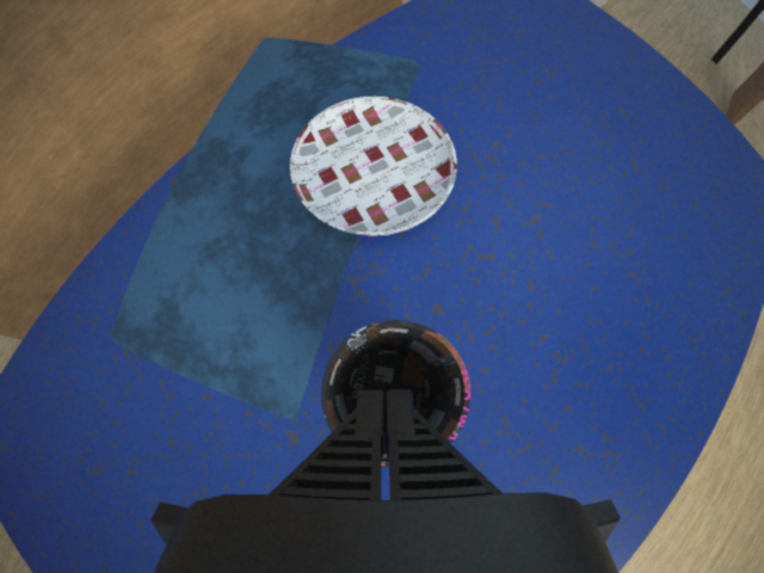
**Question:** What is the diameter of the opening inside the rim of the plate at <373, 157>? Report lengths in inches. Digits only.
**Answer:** 7

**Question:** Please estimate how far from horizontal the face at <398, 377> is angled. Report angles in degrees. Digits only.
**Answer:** 0

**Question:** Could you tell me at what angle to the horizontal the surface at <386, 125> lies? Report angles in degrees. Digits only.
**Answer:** 0

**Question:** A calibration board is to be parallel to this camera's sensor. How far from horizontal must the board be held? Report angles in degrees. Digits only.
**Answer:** 14

